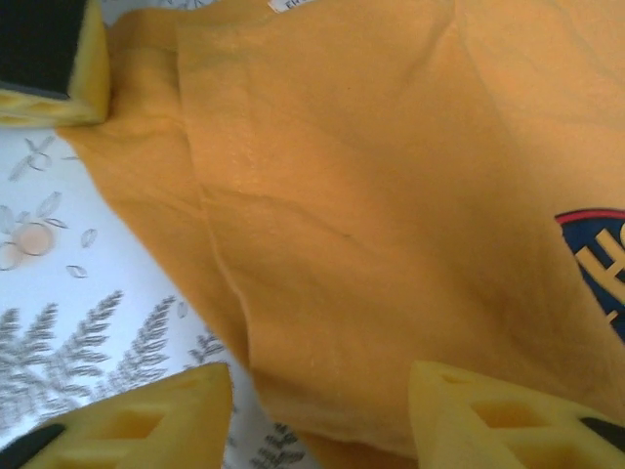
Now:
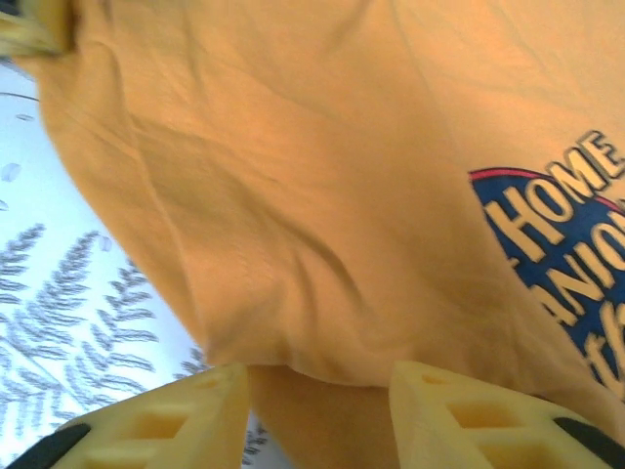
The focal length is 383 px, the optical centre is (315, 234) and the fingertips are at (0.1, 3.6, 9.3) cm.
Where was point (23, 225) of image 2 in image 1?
[103, 292]
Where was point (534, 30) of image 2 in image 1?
[616, 53]
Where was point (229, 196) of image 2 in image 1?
[303, 258]
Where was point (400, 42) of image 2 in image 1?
[473, 77]
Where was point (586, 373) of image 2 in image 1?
out of view
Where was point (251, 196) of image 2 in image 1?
[323, 256]
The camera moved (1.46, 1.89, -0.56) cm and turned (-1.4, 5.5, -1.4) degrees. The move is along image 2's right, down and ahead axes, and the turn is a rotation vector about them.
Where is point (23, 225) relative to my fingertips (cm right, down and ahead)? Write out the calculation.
In image 1: (103, 292)
Lens distortion: small
With the camera's turn undone = (103, 292) rotated by (1.4, -5.5, 1.4) degrees = (52, 280)
Parallax in y = 280 − 225 = 55 px
Pixels from centre = 280 − 234 = 46 px
Depth = (focal length × move down − pixels from centre × move ahead) ÷ parallax = (383 × 1.89 − 46 × (-0.56)) ÷ 55 = (723.87 − (-25.76)) ÷ 55 = 749.63 ÷ 55 = 13.6 cm
Right of the camera = (x − centre x) × depth ÷ focal length = (23 − 315) × 13.6 ÷ 383 = -10.4 cm
Down from the camera = (y − centre y) × depth ÷ focal length = (225 − 234) × 13.6 ÷ 383 = -0.3 cm
Offset = (right, down, depth) − fingertips = (-10.4, -0.3, 13.6) − (0.1, 3.6, 9.3) = (-10.5, -3.9, 4.3) cm
Would the fingertips close on that exact spot? no
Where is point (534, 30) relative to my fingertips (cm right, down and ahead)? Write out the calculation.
In image 1: (616, 53)
Lens distortion: small
With the camera's turn undone = (616, 53) rotated by (1.4, -5.5, 1.4) degrees = (567, 61)
Parallax in x = 567 − 534 = 33 px
Pixels from centre = 567 − 315 = 252 px
Depth = (focal length × move right − pixels from centre × move ahead) ÷ parallax = (383 × 1.46 − 252 × (-0.56)) ÷ 33 = (559.18 − (-141.12)) ÷ 33 = 700.3 ÷ 33 = 21.2 cm
Right of the camera ≈ 12.3 cm
Down from the camera ≈ -11.4 cm
Offset = (right, down, depth) − fingertips = (12.3, -11.4, 21.2) − (0.1, 3.6, 9.3) = (12.2, -15.0, 11.9) cm
Would the fingertips close on that exact spot? no
